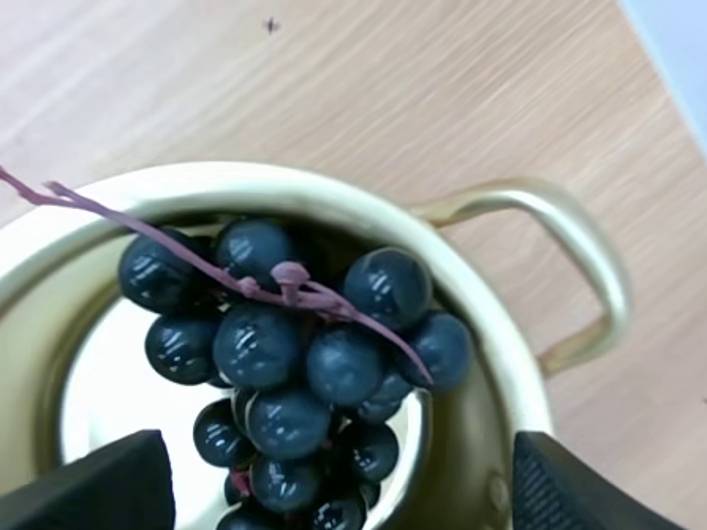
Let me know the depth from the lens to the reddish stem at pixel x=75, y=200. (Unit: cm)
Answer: Judging by eye, the reddish stem at pixel x=75, y=200 is 13.8 cm from the camera.
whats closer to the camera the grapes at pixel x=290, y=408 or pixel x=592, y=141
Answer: Of the grapes at pixel x=290, y=408 and pixel x=592, y=141, nearest the camera position is the grapes at pixel x=290, y=408.
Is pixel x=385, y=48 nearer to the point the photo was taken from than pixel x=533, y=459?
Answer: no
